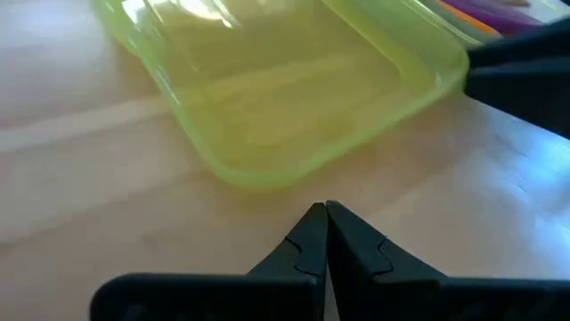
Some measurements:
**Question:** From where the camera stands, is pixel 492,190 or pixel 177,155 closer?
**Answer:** Pixel 177,155

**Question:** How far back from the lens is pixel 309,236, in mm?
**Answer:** 74 mm

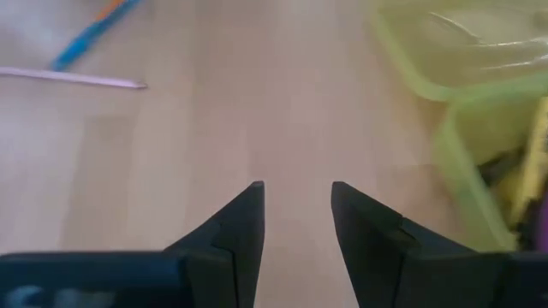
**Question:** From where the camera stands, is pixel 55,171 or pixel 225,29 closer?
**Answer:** Pixel 55,171

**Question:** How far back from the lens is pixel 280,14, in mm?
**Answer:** 272 mm

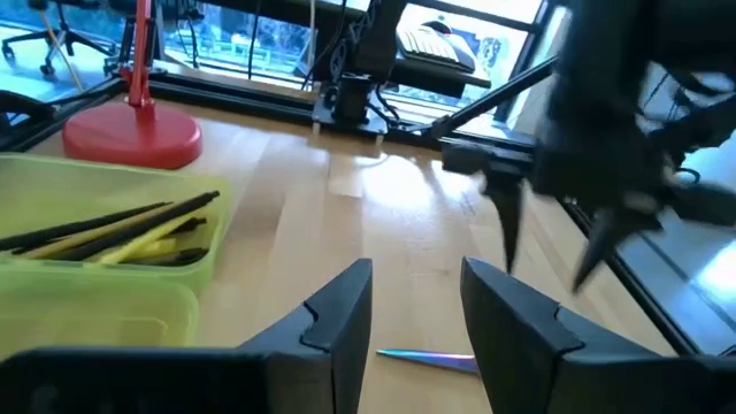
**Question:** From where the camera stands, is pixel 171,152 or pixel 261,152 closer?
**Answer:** Pixel 171,152

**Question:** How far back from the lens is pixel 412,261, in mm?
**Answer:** 411 mm

